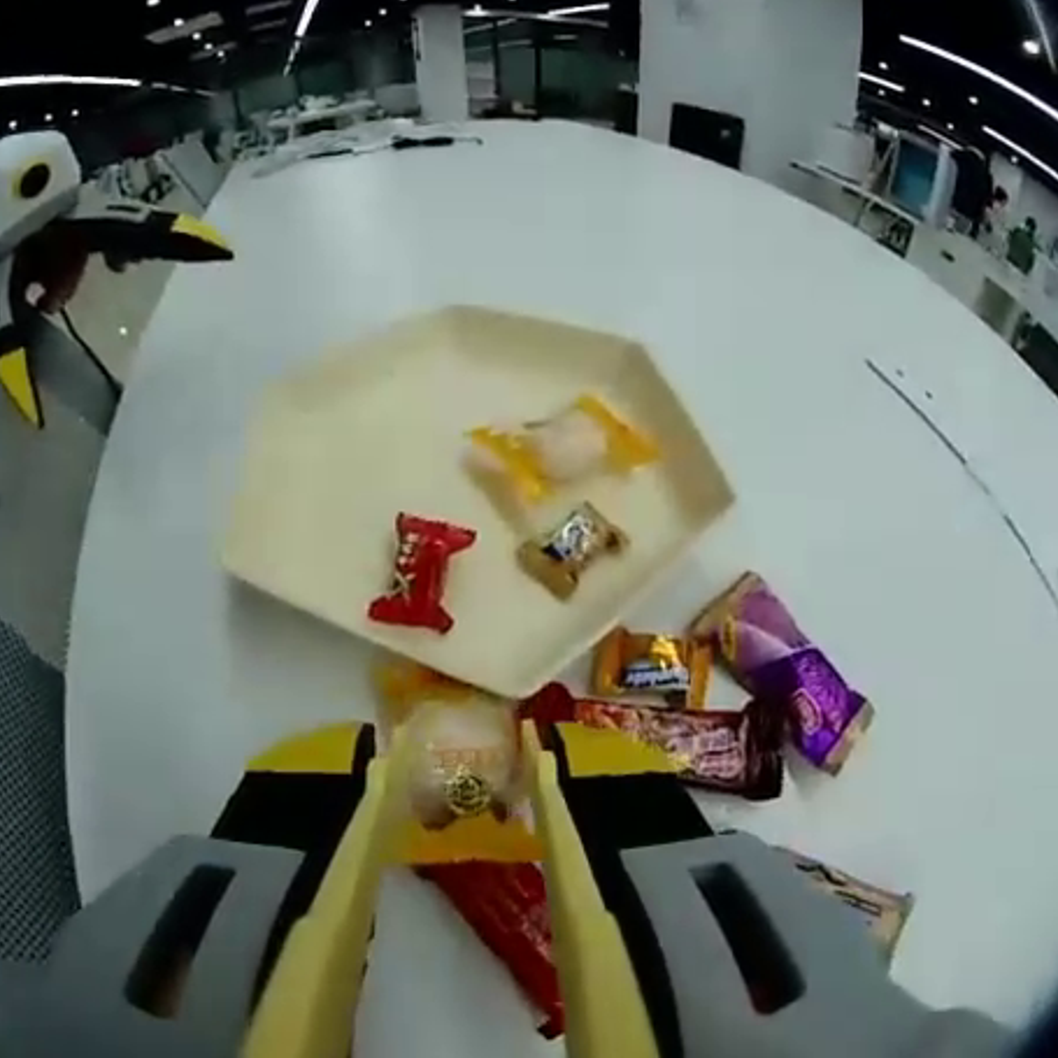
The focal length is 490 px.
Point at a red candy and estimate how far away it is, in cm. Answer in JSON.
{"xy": [422, 570], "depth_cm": 17.5}
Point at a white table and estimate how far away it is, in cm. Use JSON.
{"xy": [659, 245], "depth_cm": 43.1}
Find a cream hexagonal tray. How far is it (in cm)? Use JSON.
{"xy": [329, 466], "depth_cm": 23.0}
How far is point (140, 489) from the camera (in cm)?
23.9
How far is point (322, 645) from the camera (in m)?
0.178
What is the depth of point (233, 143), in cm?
418.3
